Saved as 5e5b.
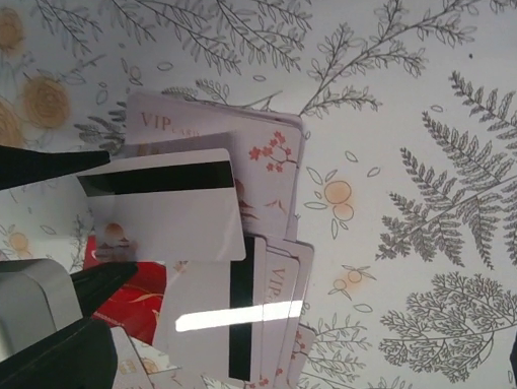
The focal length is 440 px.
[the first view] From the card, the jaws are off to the right as seen in the photo.
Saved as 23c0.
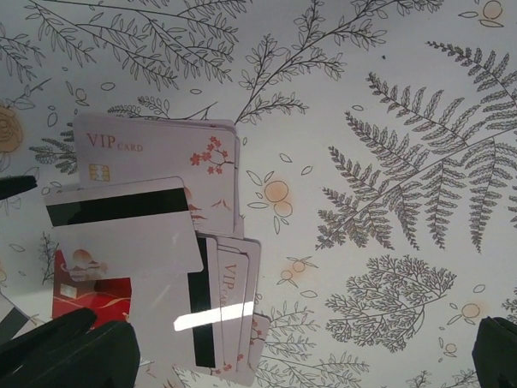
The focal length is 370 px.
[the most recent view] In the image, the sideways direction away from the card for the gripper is right.
